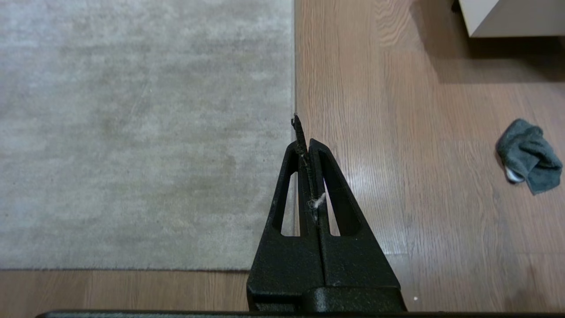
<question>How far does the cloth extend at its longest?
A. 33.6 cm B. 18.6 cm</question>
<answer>B</answer>
